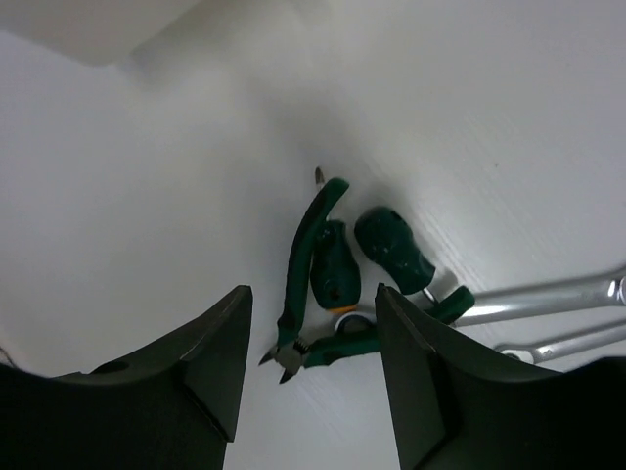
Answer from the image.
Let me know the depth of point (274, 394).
The z-distance from the camera to point (274, 394) is 289 millimetres.
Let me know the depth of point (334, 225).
The z-distance from the camera to point (334, 225) is 248 millimetres.
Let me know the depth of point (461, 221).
The z-distance from the camera to point (461, 221) is 257 millimetres.
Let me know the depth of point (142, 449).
The z-distance from the camera to point (142, 449) is 60 millimetres.
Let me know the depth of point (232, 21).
The z-distance from the camera to point (232, 21) is 265 millimetres.
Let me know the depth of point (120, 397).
The z-distance from the camera to point (120, 397) is 51 millimetres.
